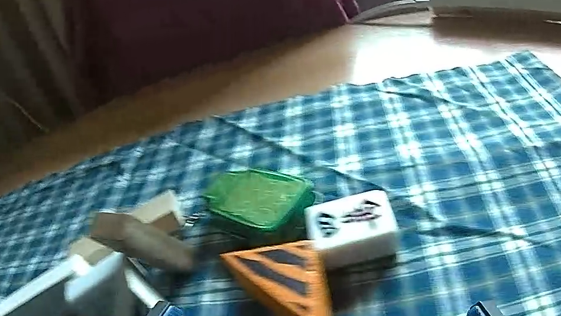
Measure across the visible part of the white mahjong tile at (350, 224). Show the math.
Real span ~ 3.3 cm
Edge pixels: (344, 197), (360, 262)
Span in pixels = sqrt((360 - 344)**2 + (262 - 197)**2) = 67 px
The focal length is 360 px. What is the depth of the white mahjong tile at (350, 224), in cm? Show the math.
Depth = focal length * real span / span in pixels = 360 * 3.3 / 67 = 17.7 cm
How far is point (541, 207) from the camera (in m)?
0.17
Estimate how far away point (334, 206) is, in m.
0.18
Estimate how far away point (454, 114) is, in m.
0.24
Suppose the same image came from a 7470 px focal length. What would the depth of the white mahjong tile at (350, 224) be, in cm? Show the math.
Depth = focal length * real span / span in pixels = 7470 * 3.3 / 67 = 367.9 cm
